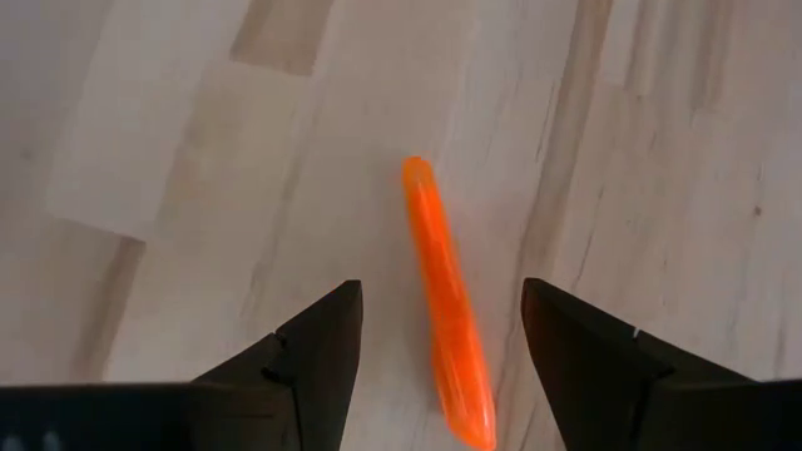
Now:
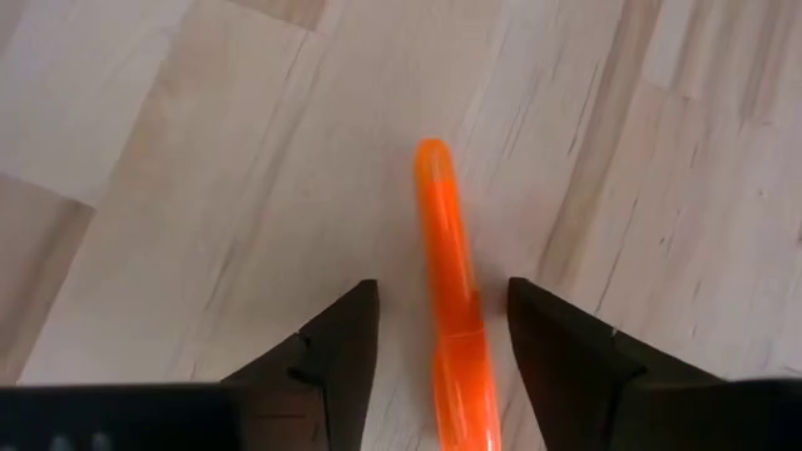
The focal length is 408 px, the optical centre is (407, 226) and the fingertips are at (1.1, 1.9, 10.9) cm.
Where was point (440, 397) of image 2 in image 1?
[440, 378]
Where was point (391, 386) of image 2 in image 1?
[399, 368]
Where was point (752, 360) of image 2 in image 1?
[720, 326]
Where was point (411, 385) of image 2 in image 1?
[416, 367]
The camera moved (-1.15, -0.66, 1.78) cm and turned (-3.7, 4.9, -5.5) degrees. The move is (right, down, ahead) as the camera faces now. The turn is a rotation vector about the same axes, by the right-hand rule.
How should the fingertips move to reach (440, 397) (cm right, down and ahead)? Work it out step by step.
Match in image 1: (440, 378)
Lens distortion: small
With the camera's turn undone = (440, 378) rotated by (3.7, -4.9, 5.5) degrees = (392, 349)
Shift in x = 392 - 440 = -48 px
Pixels from centre = 392 - 407 = -15 px
Depth = (focal length * move right - pixels from centre * move ahead) / shift = (408 * (-1.15) - (-15) * 1.78) / (-48) = (-469.2 - (-26.7)) / (-48) = -442.5 / (-48) = 9.2 cm
Right of the camera = (x - centre x) * depth / focal length = (440 - 407) * 9.2 / 408 = 0.7 cm
Down from the camera = (y - centre y) * depth / focal length = (397 - 226) * 9.2 / 408 = 3.9 cm
Offset = (right, down, depth) - fingertips = (0.7, 3.9, 9.2) - (1.1, 1.9, 10.9) = (-0.4, 2.0, -1.7) cm
Between the fingers? maybe
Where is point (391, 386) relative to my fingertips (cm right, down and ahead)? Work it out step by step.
Match in image 1: (399, 368)
Lens distortion: small
With the camera's turn undone = (399, 368) rotated by (3.7, -4.9, 5.5) degrees = (352, 337)
Shift in y = 337 - 386 = -49 px
Pixels from centre = 337 - 226 = 111 px
Depth = (focal length * move down - pixels from centre * move ahead) / shift = (408 * (-0.66) - 111 * 1.78) / (-49) = (-269.28 - 197.58) / (-49) = -466.86 / (-49) = 9.5 cm
Right of the camera = (x - centre x) * depth / focal length = (391 - 407) * 9.5 / 408 = -0.4 cm
Down from the camera = (y - centre y) * depth / focal length = (386 - 226) * 9.5 / 408 = 3.7 cm
Offset = (right, down, depth) - fingertips = (-0.4, 3.7, 9.5) - (1.1, 1.9, 10.9) = (-1.5, 1.8, -1.4) cm
Between the fingers? maybe
